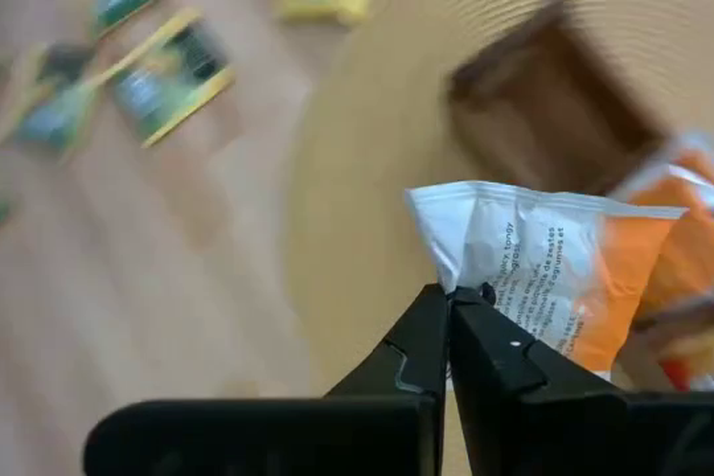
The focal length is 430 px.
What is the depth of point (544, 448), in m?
0.049
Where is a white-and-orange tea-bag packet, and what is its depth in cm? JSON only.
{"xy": [561, 246], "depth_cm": 11.3}
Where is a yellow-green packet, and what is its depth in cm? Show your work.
Position in the image: (172, 74)
Opposite edges: (124, 110), (214, 41)
Size in the image = √((214 - 124)² + (110 - 41)²) = 113 px
True size ≈ 8.1 cm
Depth = focal length × true size / size in the image = 430 × 8.1 / 113 = 30.8 cm
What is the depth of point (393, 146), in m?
0.277
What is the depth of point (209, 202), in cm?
28.9
